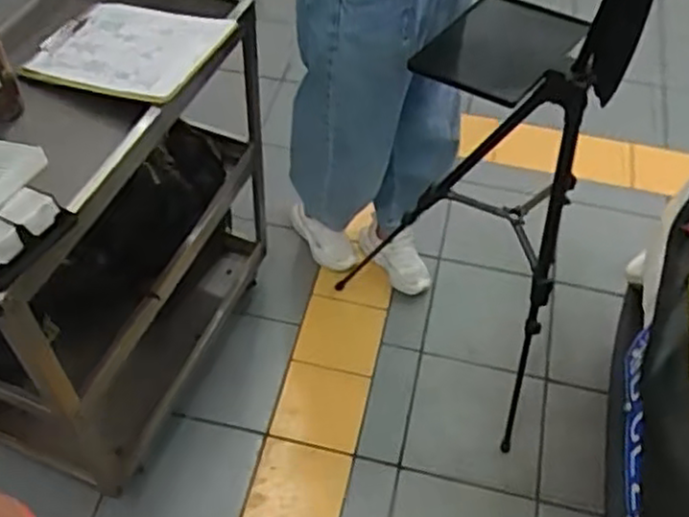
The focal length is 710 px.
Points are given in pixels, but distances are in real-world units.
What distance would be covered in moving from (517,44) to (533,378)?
794mm

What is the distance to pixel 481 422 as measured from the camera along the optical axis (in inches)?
65.12

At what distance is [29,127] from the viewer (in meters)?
1.176

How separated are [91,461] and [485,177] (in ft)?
4.310

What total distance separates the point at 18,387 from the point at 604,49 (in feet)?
3.549

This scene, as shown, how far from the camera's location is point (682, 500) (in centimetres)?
101.0

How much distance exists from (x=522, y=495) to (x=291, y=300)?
2.422 ft

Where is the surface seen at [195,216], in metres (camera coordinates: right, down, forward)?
(-0.297, -0.082, 1.412)

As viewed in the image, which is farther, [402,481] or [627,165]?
[627,165]

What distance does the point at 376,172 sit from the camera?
1.587 metres

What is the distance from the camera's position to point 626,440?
1215mm

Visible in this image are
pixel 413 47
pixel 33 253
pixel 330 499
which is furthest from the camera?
pixel 330 499

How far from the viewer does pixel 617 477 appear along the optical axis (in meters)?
1.257

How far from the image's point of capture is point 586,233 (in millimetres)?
2077

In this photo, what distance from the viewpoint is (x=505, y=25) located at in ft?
4.109

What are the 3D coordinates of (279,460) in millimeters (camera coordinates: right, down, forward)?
(-149, 464, 1599)

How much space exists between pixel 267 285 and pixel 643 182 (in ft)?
4.278

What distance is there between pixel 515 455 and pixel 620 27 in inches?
37.21

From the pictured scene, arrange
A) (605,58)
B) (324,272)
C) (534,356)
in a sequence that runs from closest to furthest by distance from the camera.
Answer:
(605,58)
(534,356)
(324,272)

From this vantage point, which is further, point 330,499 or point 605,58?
point 330,499

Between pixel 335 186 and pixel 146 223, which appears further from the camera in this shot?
pixel 335 186

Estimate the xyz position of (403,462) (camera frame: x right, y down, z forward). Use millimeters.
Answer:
(133, 466, 1601)

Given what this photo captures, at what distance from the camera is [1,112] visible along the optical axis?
3.772 feet
